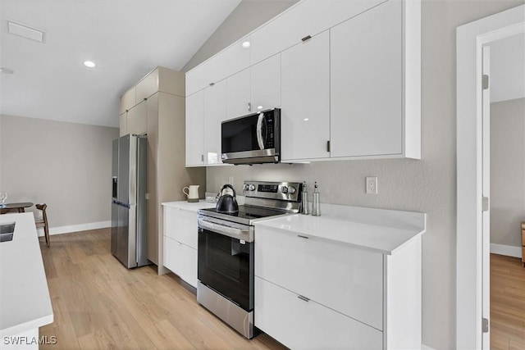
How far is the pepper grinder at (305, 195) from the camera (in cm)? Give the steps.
Edge pixels: (305, 181), (305, 214)
True size ≈ 27.9 cm
Size in pixels = 214 - 181 = 33 px
Focal length ≈ 260 px
Depth = focal length · true size / size in pixels = 260 · 27.9 / 33 = 219.8 cm
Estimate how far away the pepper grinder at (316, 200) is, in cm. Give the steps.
Edge pixels: (316, 181), (315, 216)
True size ≈ 28.5 cm
Size in pixels = √((316 - 315)² + (216 - 181)²) = 35 px
Depth = focal length · true size / size in pixels = 260 · 28.5 / 35 = 211.7 cm
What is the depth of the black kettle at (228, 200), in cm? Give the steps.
Edge pixels: (228, 183), (228, 213)
True size ≈ 27.2 cm
Size in pixels = 213 - 183 = 30 px
Depth = focal length · true size / size in pixels = 260 · 27.2 / 30 = 235.7 cm
